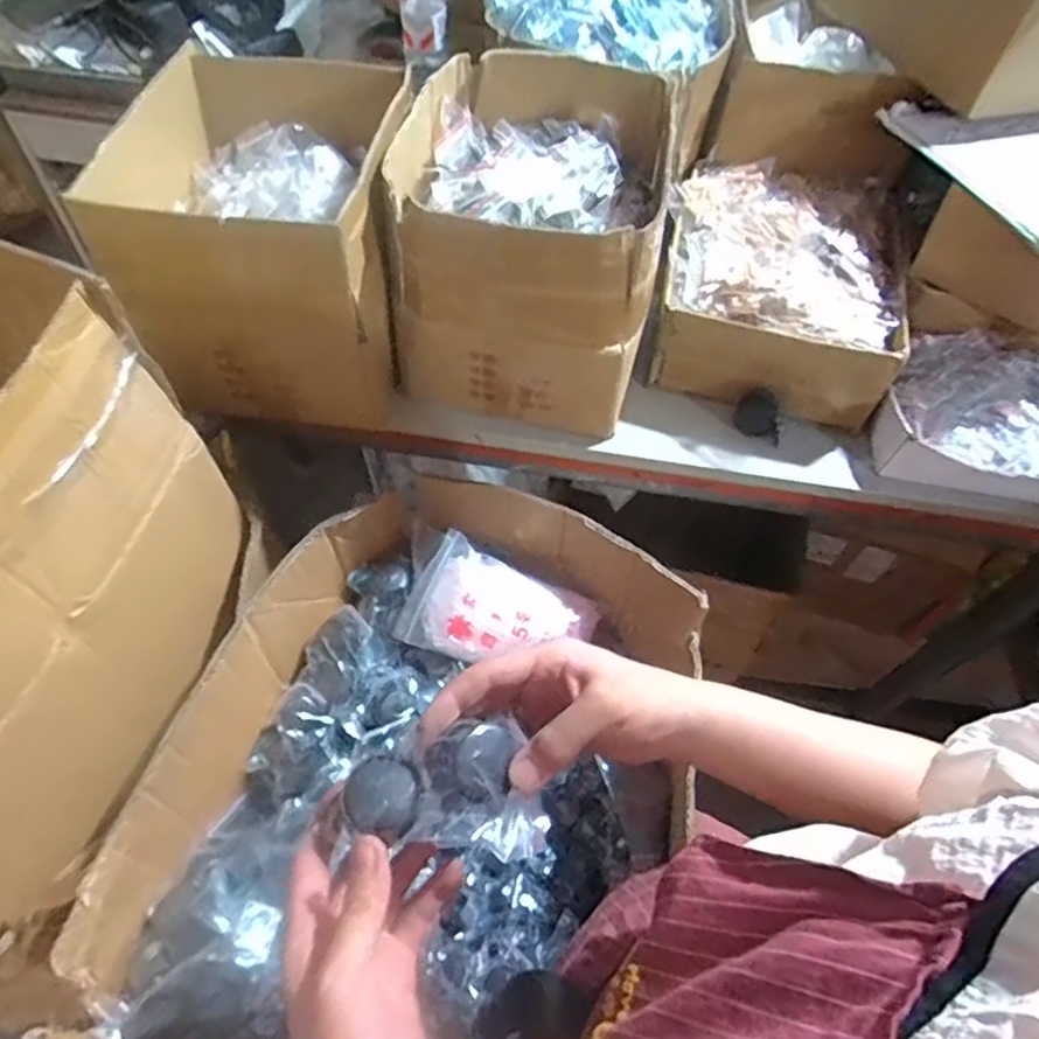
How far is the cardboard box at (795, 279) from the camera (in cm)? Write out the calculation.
Endpoints: (788, 172), (790, 418)
Physical size ≈ 29.4 cm
Size in pixels = √((790 − 788)² + (418 − 172)²) = 246 px
Focal length ≈ 700 px
Depth = focal length × physical size ÷ size in pixels = 700 × 29.4 ÷ 246 = 83.7 cm
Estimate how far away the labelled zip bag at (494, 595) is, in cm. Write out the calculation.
Endpoints: (411, 554), (599, 615)
Physical size ≈ 22.3 cm
Size in pixels = √((599 − 411)² + (615 − 554)²) = 198 px
Depth = focal length × physical size ÷ size in pixels = 700 × 22.3 ÷ 198 = 78.8 cm
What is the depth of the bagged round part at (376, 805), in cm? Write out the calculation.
Endpoints: (386, 755), (387, 844)
Physical size ≈ 5.1 cm
Size in pixels = √((387 − 386)² + (844 − 755)²) = 89 px
Depth = focal length × physical size ÷ size in pixels = 700 × 5.1 ÷ 89 = 40.1 cm
